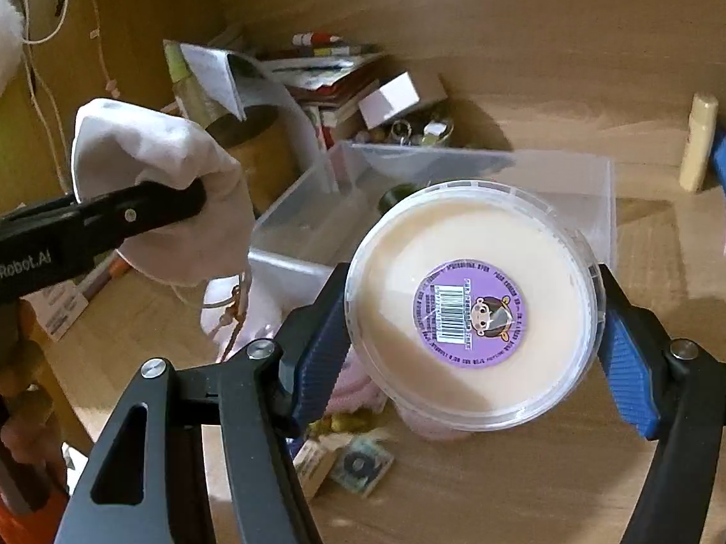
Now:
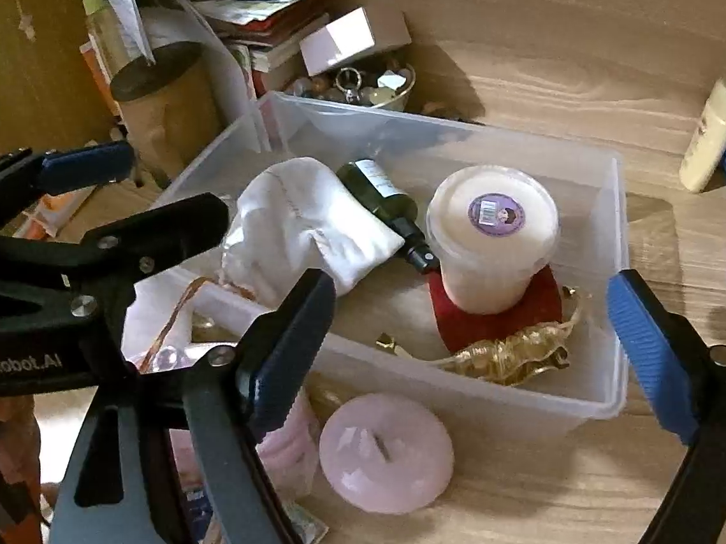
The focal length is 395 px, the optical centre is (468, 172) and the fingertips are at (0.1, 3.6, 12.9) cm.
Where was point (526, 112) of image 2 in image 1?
[545, 145]
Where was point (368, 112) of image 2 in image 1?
[418, 152]
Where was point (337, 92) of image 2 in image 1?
[392, 140]
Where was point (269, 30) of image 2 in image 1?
[336, 93]
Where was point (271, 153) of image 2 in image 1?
[339, 193]
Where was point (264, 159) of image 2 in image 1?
[334, 198]
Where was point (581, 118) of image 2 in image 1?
[590, 144]
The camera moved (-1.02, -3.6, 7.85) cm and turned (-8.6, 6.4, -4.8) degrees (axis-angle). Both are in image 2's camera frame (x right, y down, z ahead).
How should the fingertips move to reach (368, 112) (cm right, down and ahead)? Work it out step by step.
In image 1: (418, 152)
Lens distortion: small
Corrected for the turn = (418, 152) rotated by (8.6, -6.4, 4.8) degrees = (375, 84)
Shift in y = 84 - 112 = -28 px
Pixels from centre = 84 - 172 = -88 px
Depth = (focal length · move down - pixels from centre · move ahead) / shift = (395 · (-3.6) - (-88) · 7.85) / (-28) = (-1422 - (-690.8)) / (-28) = -731.2 / (-28) = 26.1 cm
Right of the camera ≈ -6.8 cm
Down from the camera ≈ -4.1 cm
From the fingertips = (right, down, depth) - fingertips = (-6.8, -4.1, 26.1) - (0.1, 3.6, 12.9) = (-6.9, -7.7, 13.2) cm
Between the fingers? no
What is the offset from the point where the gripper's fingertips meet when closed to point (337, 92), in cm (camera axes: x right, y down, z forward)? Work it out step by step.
In image 1: (392, 140)
Lens distortion: too large to triangulate
Depth ≈ 30.0 cm
Right of the camera ≈ -10.5 cm
Down from the camera ≈ -6.4 cm
From the fingertips = (right, down, depth) - fingertips = (-10.5, -6.4, 30.0) - (0.1, 3.6, 12.9) = (-10.6, -10.0, 17.1) cm
Between the fingers? no
